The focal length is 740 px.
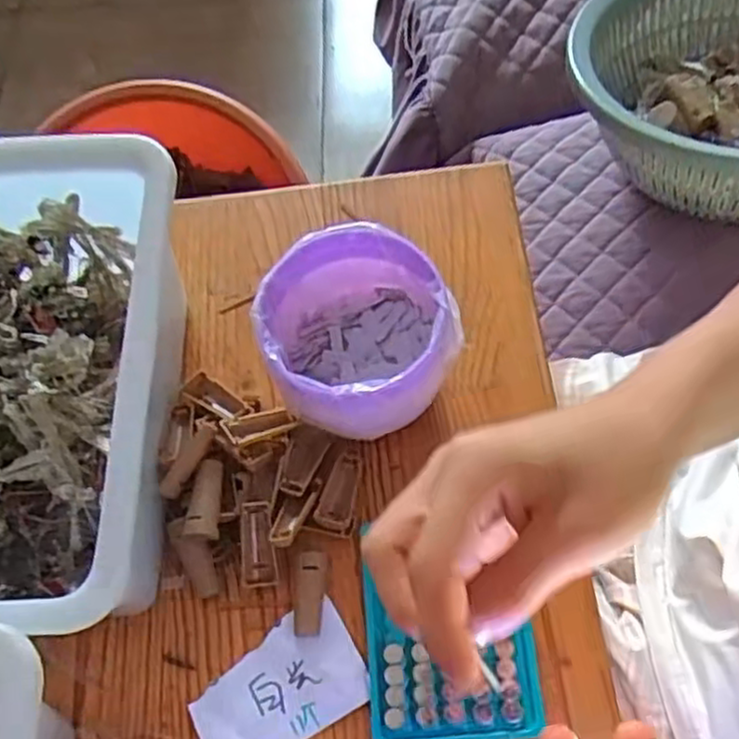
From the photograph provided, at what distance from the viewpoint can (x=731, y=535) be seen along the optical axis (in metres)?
0.386

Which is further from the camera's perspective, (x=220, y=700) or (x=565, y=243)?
(x=565, y=243)

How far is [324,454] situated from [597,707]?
0.219 meters

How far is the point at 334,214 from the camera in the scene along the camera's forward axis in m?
0.562

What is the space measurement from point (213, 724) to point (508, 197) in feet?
1.306

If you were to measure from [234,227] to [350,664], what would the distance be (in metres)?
0.326

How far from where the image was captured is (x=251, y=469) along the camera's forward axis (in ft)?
1.472

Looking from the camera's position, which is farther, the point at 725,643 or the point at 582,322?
the point at 582,322

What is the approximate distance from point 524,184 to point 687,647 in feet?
1.496

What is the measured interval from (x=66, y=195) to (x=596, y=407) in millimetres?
369

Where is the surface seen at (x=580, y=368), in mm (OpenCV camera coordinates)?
(154, 1, 531)

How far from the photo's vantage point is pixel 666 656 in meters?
0.392

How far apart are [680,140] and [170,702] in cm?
49.5

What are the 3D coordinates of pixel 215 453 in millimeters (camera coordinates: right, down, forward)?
(-95, 55, 465)

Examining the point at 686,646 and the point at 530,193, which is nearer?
the point at 686,646

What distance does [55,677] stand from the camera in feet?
1.369

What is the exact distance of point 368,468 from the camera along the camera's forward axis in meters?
0.464

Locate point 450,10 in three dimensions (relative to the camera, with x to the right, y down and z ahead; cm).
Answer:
(8.6, -35.9, 81.0)

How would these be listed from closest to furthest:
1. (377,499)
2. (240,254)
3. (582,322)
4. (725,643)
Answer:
(725,643), (377,499), (240,254), (582,322)

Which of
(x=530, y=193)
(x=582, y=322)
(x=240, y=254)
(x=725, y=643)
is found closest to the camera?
(x=725, y=643)

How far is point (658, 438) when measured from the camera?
23.3cm

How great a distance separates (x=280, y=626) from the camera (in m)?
0.421

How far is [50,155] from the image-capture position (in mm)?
464
